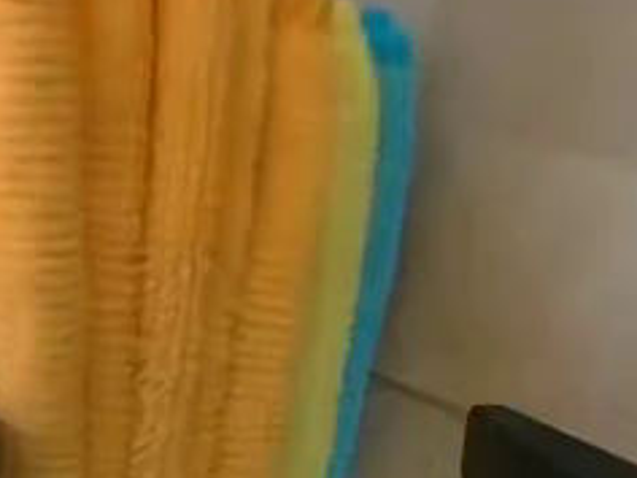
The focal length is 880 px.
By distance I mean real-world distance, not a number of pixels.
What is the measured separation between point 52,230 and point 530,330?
85 millimetres

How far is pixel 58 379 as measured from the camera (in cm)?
10.2

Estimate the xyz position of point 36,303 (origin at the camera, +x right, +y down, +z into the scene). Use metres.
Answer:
(-0.034, 0.008, 0.102)

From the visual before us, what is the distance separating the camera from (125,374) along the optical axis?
10.9cm

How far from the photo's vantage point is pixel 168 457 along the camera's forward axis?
0.365ft

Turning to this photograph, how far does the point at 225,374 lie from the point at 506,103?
72 mm

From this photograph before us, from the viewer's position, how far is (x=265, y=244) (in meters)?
0.118

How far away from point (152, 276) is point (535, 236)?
0.235 feet

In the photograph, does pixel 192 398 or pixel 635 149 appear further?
pixel 635 149

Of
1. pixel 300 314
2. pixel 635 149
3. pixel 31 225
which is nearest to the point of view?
pixel 31 225

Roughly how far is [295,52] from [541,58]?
0.055m

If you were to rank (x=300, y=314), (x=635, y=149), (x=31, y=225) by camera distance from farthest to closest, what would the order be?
1. (x=635, y=149)
2. (x=300, y=314)
3. (x=31, y=225)

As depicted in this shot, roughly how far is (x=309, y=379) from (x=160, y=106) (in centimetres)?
4.5

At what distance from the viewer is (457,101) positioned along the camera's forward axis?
162 mm

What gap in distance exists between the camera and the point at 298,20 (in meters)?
0.117

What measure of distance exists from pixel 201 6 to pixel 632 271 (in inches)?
3.16

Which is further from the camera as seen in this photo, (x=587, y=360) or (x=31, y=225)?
(x=587, y=360)

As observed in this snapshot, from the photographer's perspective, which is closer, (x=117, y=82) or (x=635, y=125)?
(x=117, y=82)

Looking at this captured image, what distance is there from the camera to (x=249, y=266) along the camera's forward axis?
11.8 cm

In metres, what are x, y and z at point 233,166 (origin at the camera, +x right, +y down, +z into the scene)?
(-0.011, -0.009, 0.113)

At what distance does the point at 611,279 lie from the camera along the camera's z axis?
5.79 inches

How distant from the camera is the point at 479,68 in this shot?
0.527ft

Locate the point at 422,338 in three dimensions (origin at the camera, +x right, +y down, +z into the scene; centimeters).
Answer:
(1.8, 1.8, 16.3)
